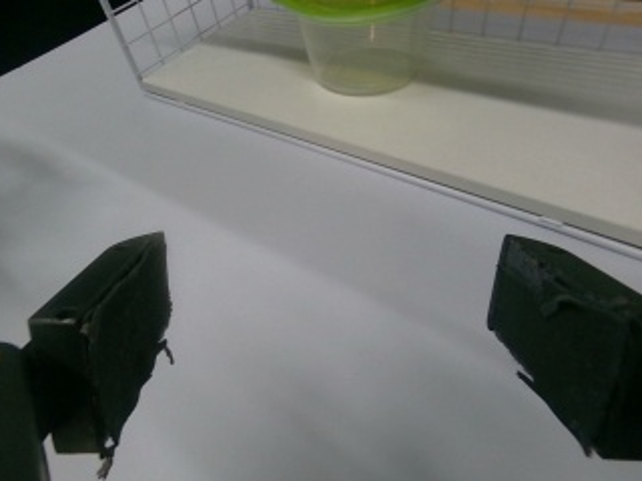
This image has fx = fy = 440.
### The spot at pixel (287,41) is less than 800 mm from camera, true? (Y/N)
Y

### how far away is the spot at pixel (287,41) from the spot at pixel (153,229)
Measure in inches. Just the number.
8.6

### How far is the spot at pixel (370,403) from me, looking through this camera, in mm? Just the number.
178

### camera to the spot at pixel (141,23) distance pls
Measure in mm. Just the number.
506

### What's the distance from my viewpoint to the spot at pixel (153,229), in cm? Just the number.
26.1

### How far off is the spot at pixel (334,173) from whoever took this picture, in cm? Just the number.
27.6

